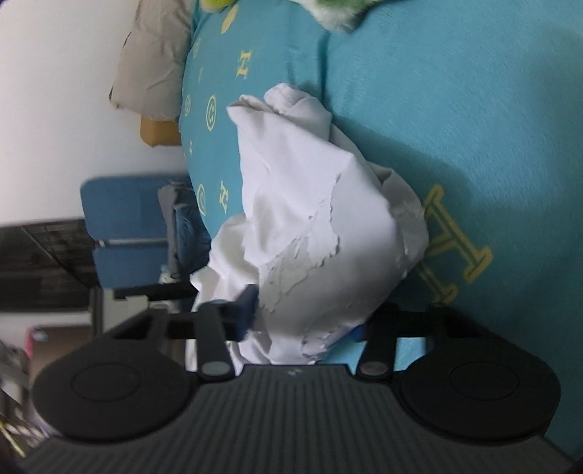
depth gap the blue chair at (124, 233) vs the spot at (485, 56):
1.181 meters
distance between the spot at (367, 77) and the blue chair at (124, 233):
1.490 meters
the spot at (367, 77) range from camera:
0.137 meters
